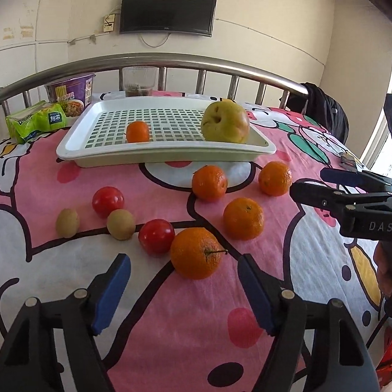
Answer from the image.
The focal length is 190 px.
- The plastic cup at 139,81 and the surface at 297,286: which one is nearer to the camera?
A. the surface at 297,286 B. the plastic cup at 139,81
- A. the surface at 297,286
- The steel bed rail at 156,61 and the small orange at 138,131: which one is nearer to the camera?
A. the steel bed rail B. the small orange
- B. the small orange
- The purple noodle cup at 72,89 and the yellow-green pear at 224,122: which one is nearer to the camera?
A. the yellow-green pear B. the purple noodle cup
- A. the yellow-green pear
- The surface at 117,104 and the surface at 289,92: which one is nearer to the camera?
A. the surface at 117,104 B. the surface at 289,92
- A. the surface at 117,104
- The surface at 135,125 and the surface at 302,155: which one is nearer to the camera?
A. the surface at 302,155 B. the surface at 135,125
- B. the surface at 135,125
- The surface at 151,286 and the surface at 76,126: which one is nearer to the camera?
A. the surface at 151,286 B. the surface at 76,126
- A. the surface at 151,286
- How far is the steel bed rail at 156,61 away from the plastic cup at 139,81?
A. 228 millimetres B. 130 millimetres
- A. 228 millimetres
